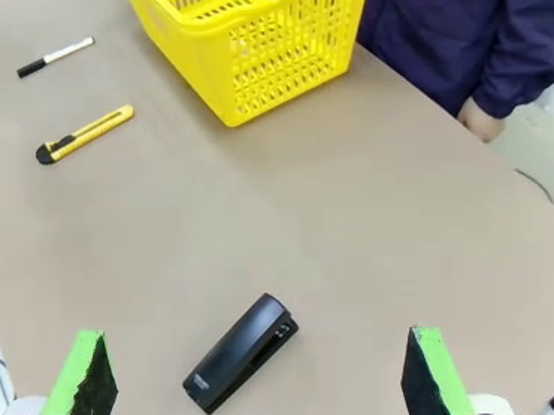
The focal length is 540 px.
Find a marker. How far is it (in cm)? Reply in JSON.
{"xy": [50, 58], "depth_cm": 82.7}
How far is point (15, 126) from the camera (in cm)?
74.0
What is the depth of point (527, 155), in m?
1.712
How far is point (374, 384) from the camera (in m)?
0.455
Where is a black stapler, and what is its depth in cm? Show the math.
Pixel: (266, 327)
Edges: (193, 399), (285, 307)
Apparent size = √((285 - 193)² + (399 - 307)²) = 130 px
Physical size ≈ 11.4 cm
Depth = focal length · physical size / apparent size = 540 · 11.4 / 130 = 47.4 cm
